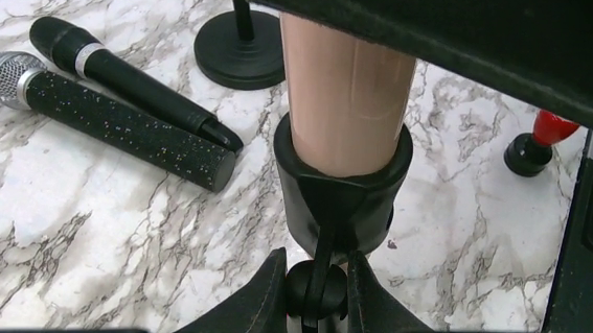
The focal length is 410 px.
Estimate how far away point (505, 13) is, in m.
0.070
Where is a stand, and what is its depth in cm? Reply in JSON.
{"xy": [237, 44], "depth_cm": 43.1}
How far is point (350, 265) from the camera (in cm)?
13.2
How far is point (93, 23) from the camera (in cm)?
45.0
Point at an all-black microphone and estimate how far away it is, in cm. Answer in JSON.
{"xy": [68, 46], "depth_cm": 37.6}
